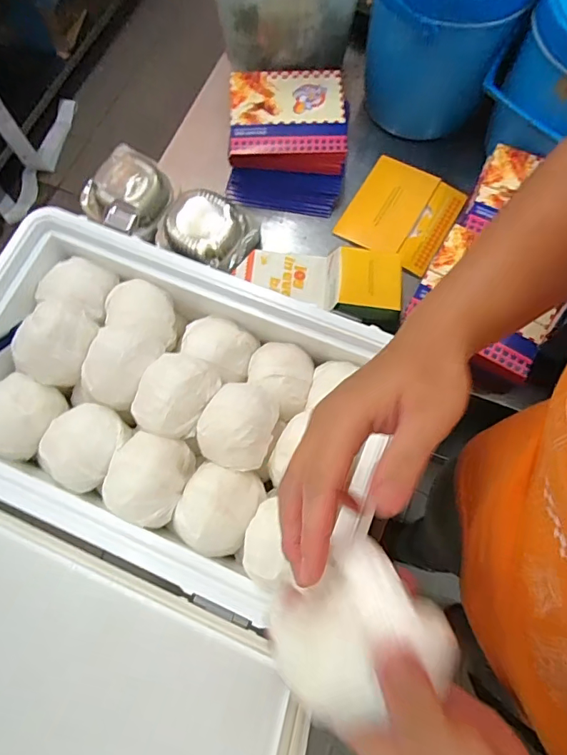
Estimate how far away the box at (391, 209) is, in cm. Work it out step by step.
Opposite edges: (358, 190), (444, 239)
Real span ~ 16.0 cm
Span in the image = sqrt((444 - 358)**2 + (239 - 190)**2) = 99 px
Focal length ~ 470 px
Depth = focal length * real span / span in the image = 470 * 16.0 / 99 = 76.0 cm
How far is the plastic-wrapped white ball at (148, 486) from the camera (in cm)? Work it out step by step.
Opposite edges: (167, 438), (127, 522)
Real span ~ 9.5 cm
Span in the image = sqrt((167 - 127)**2 + (522 - 438)**2) = 93 px
Depth = focal length * real span / span in the image = 470 * 9.5 / 93 = 48.0 cm
